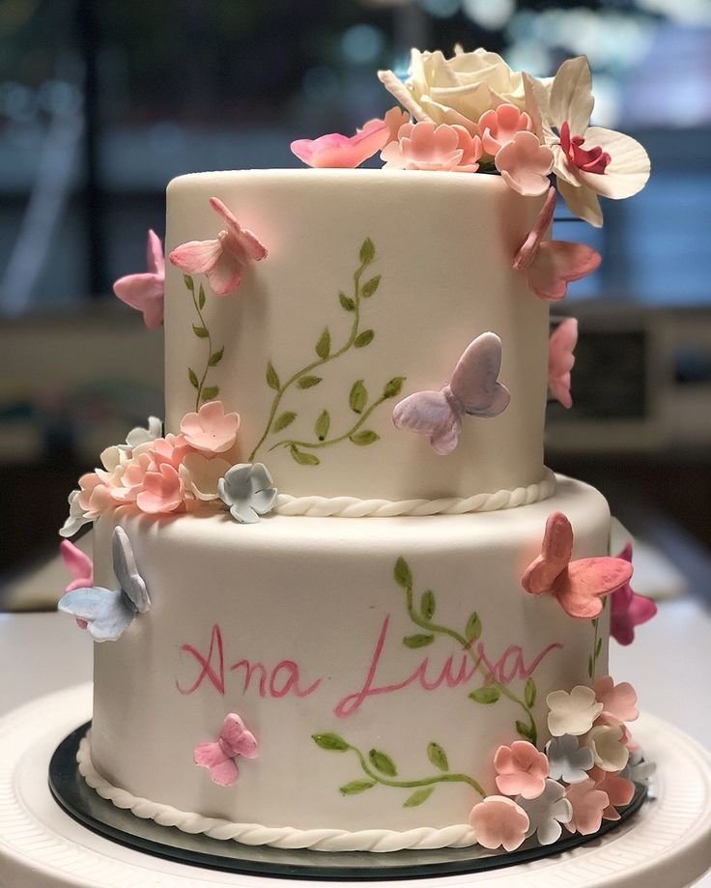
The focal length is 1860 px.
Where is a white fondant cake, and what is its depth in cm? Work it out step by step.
Pixel: (367, 497)
Edges: (321, 845), (425, 56)
Span in pixels = √((425 − 321)² + (845 − 56)²) = 796 px
Real span ≈ 30.3 cm
Depth = focal length × real span / span in pixels = 1860 × 30.3 / 796 = 70.8 cm
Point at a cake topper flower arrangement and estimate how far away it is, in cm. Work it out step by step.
Pixel: (495, 130)
Edges: (295, 142), (645, 154)
Span in pixels = √((645 − 295)² + (154 − 142)²) = 350 px
Real span ≈ 13.9 cm
Depth = focal length × real span / span in pixels = 1860 × 13.9 / 350 = 73.9 cm
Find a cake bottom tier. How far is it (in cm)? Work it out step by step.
Pixel: (336, 672)
Edges: (93, 722), (603, 617)
Span in pixels = √((603 − 93)² + (722 − 617)²) = 521 px
Real span ≈ 19.6 cm
Depth = focal length × real span / span in pixels = 1860 × 19.6 / 521 = 70.0 cm
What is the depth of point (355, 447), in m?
0.71
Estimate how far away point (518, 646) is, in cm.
71.1
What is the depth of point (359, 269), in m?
0.70
